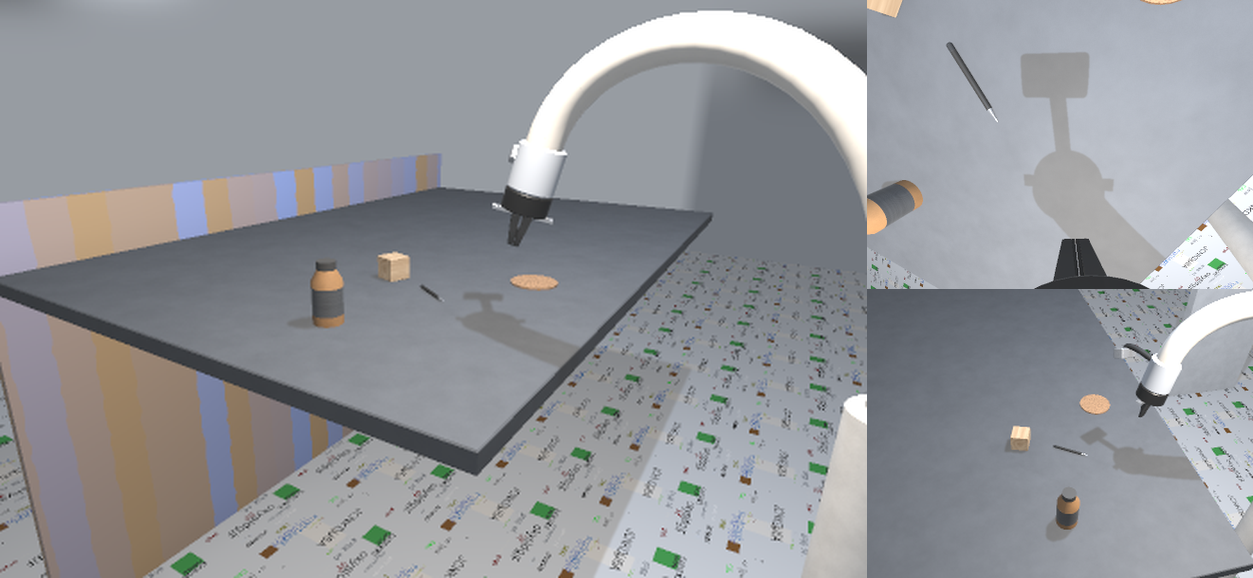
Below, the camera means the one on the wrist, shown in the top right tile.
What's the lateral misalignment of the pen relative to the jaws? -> 0.105 m left
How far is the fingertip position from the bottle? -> approximately 0.265 m
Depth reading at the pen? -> approximately 0.229 m
